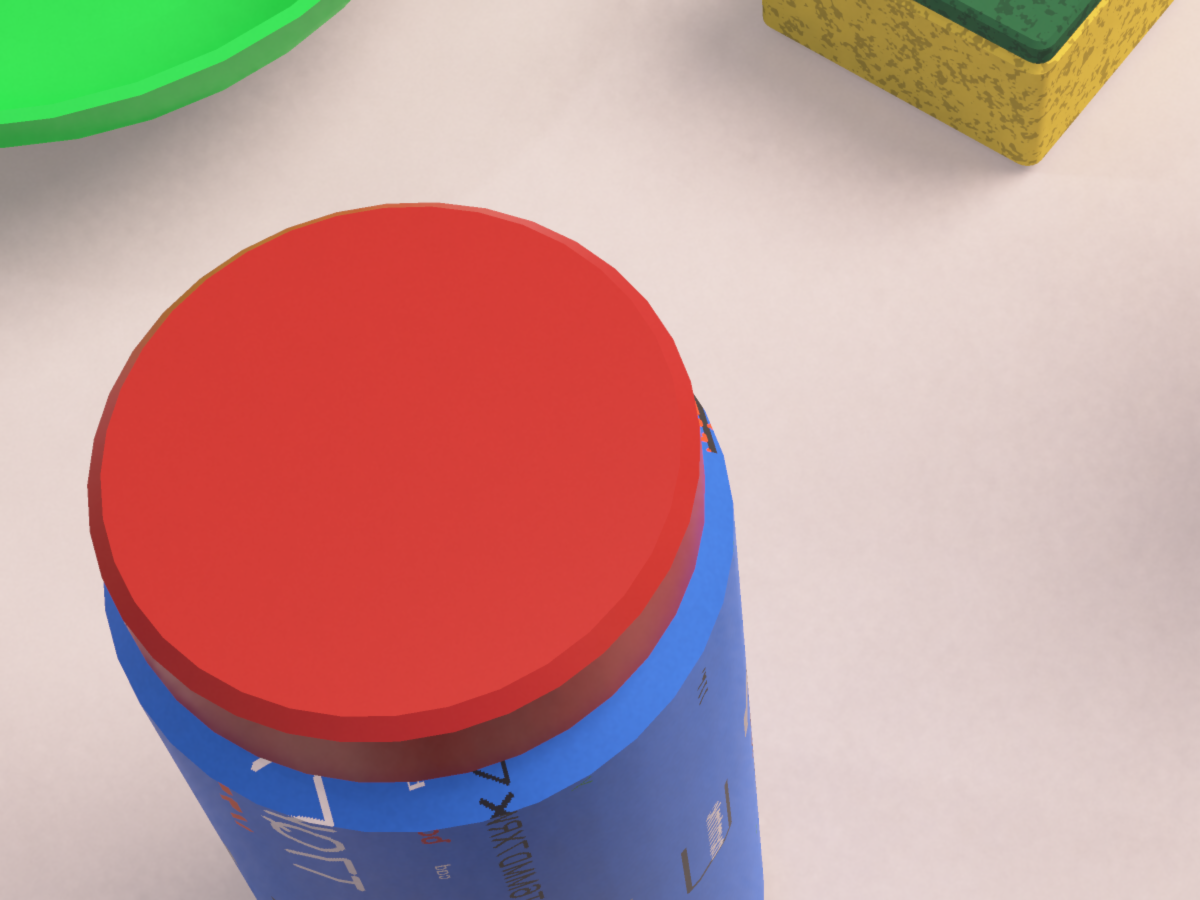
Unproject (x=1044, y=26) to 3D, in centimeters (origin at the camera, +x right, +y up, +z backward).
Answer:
(7.7, 7.4, -44.0)

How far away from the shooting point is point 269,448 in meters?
0.28

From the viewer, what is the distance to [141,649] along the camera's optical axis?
274 mm

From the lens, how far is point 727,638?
0.964 feet

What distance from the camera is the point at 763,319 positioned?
45.9 cm

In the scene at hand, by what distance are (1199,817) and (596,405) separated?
174 mm

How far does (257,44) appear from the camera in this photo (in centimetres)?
44.2

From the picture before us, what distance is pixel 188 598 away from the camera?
0.880ft

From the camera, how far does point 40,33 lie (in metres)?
0.50

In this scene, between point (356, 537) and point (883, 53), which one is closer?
point (356, 537)

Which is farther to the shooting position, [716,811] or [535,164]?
[535,164]

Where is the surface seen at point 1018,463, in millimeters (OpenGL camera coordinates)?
(73, -2, -440)

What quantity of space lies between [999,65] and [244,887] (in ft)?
0.64

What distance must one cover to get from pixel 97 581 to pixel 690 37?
156mm

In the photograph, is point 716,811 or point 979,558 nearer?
point 716,811

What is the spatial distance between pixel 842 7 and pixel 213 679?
24.5 cm

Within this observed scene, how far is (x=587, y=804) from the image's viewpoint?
282 millimetres
